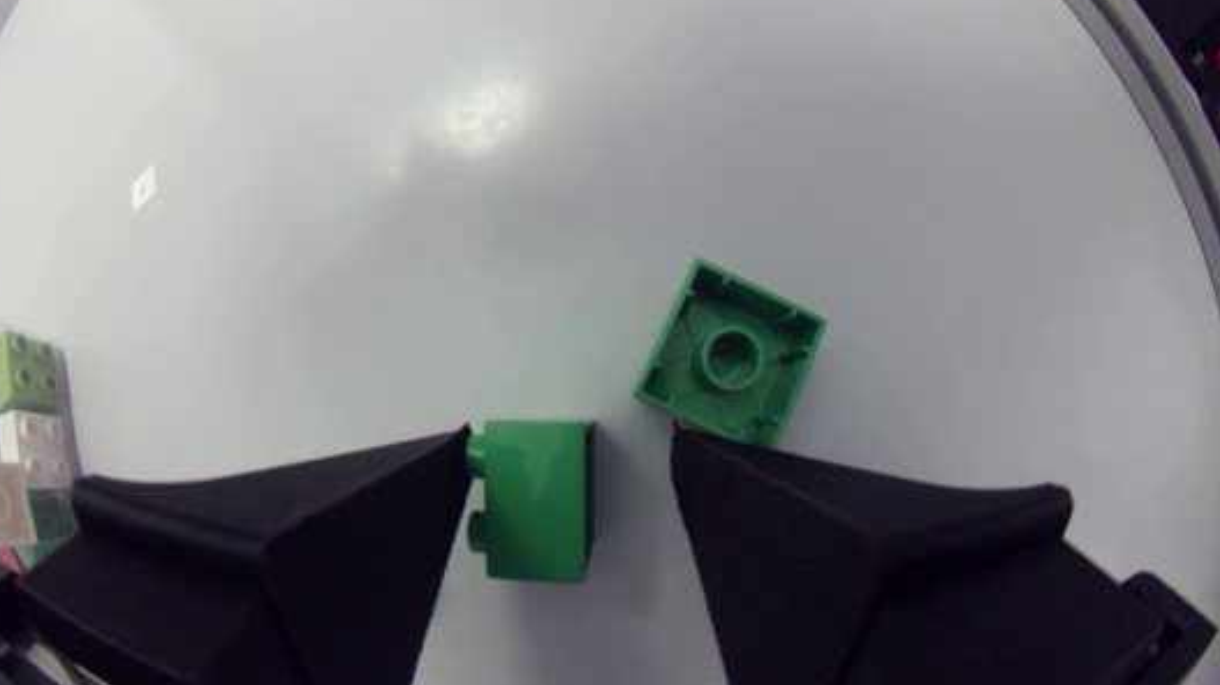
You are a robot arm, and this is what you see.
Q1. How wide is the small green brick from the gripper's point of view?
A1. 2.2 cm.

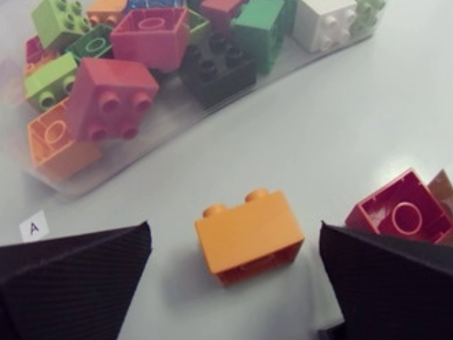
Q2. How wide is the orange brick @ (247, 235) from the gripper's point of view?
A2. 3.2 cm.

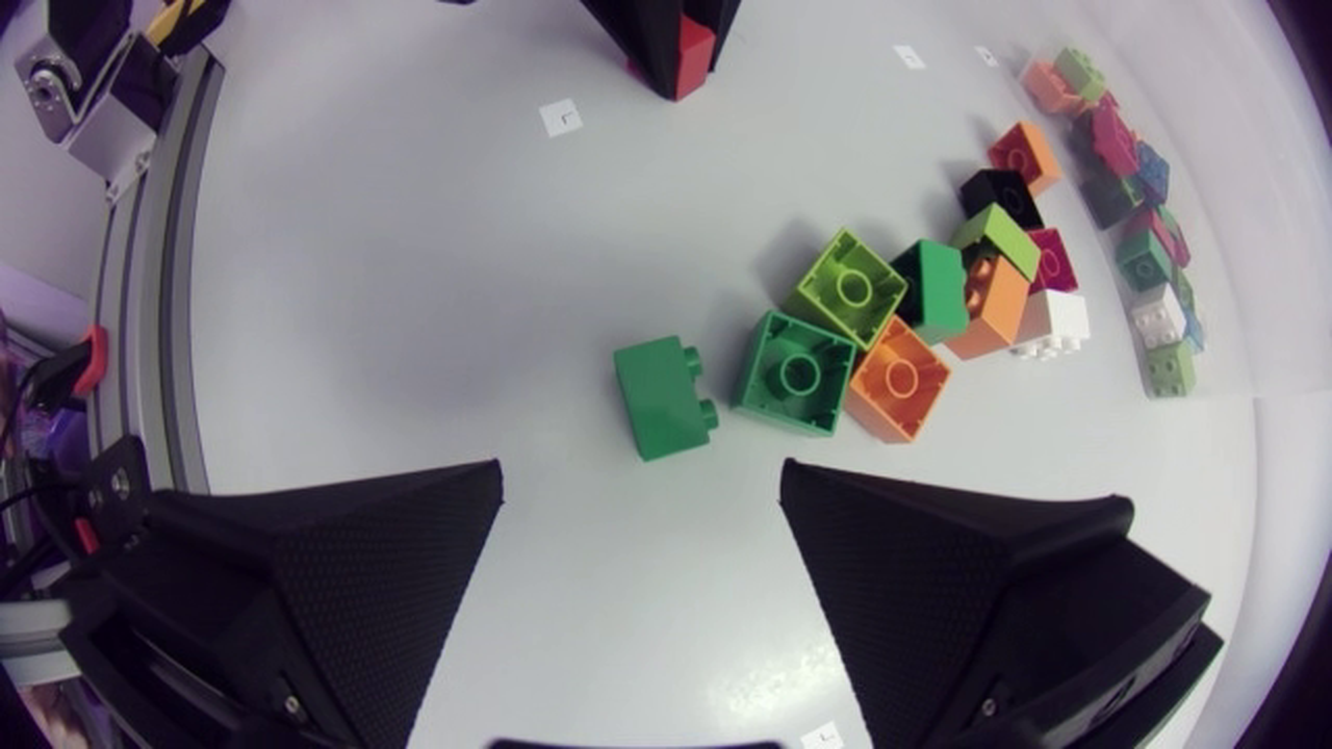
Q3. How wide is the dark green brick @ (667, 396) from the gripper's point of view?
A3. 1.9 cm.

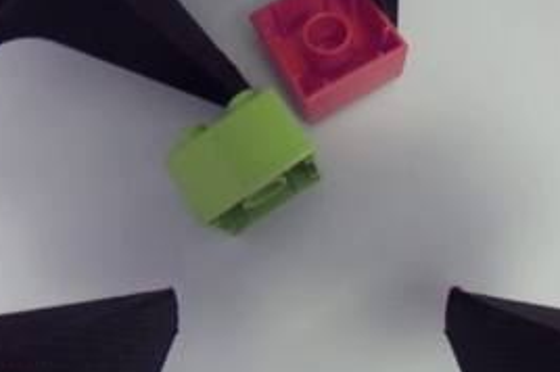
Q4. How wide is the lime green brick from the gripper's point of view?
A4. 3.2 cm.

